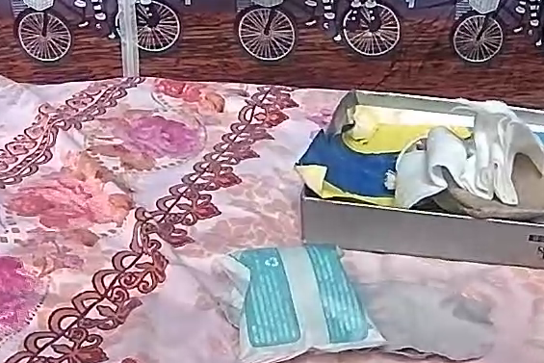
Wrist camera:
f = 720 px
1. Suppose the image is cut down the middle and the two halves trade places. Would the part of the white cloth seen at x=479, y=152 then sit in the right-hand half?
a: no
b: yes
a
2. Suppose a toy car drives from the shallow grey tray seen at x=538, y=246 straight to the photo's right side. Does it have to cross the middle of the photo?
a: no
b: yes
a
